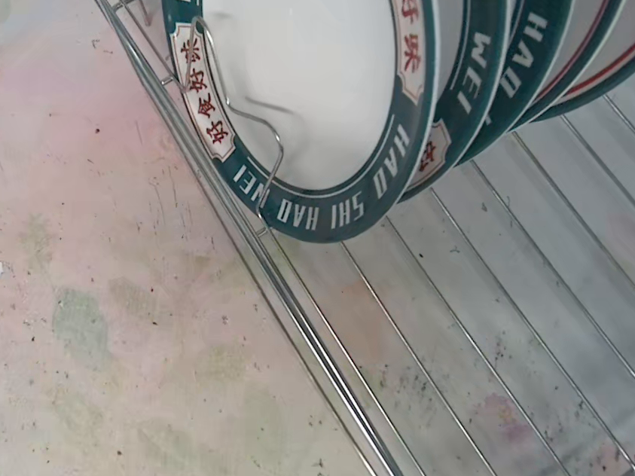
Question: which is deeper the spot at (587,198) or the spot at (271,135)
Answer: spot at (587,198)

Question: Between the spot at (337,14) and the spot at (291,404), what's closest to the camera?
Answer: spot at (337,14)

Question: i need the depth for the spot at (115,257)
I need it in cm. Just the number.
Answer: 29.8

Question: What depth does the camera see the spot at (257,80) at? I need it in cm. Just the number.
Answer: 26.5

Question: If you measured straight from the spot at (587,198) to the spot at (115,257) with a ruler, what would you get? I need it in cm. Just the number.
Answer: 29.2

